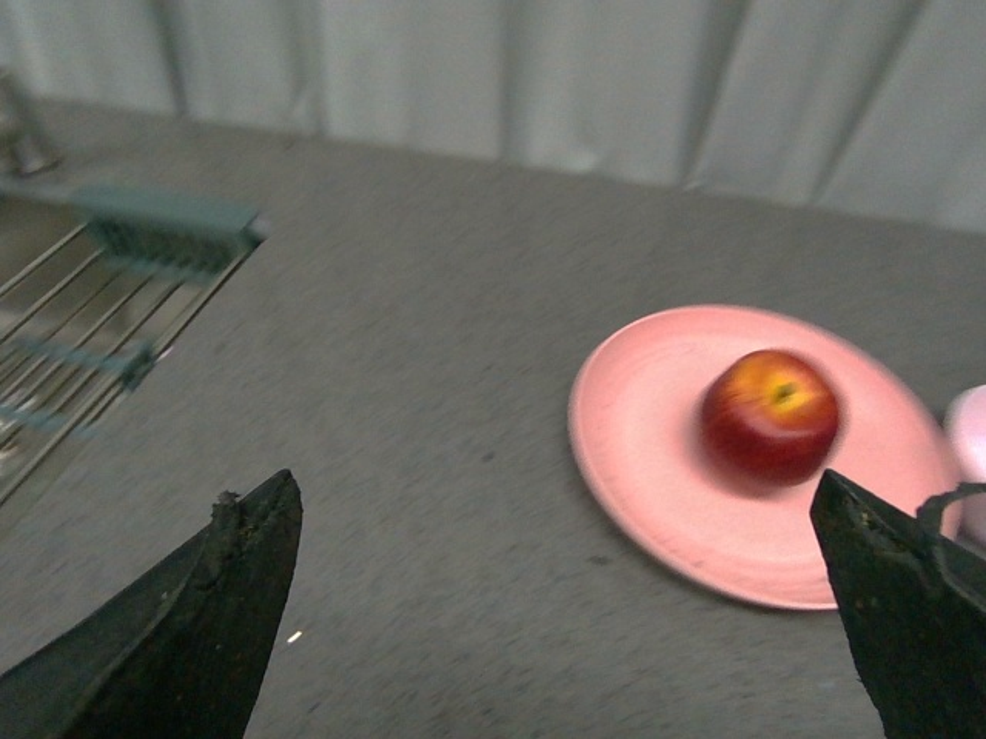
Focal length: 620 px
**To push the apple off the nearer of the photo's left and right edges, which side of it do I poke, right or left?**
Left

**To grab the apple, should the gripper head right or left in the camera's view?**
Right

